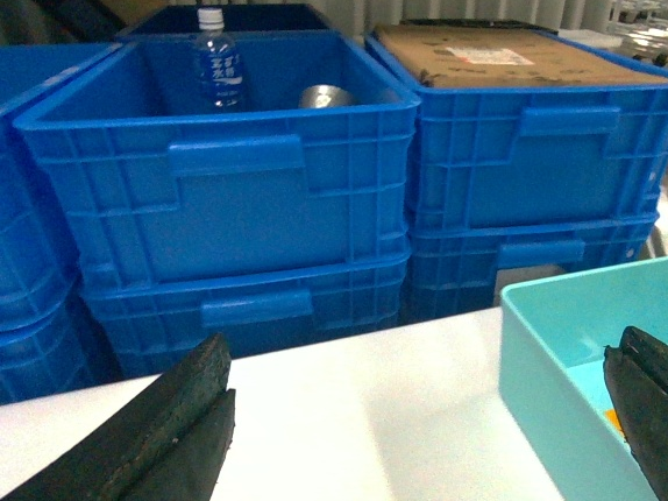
Ignoring left-right and up-down, how far ahead of the fingers along the gripper's pointing direction is the blue crate at pixel <177, 191> in cm?
Answer: 27.7 cm
Lateral offset direction of the blue crate at pixel <177, 191> relative to the TCP: left or right?
Answer: Left
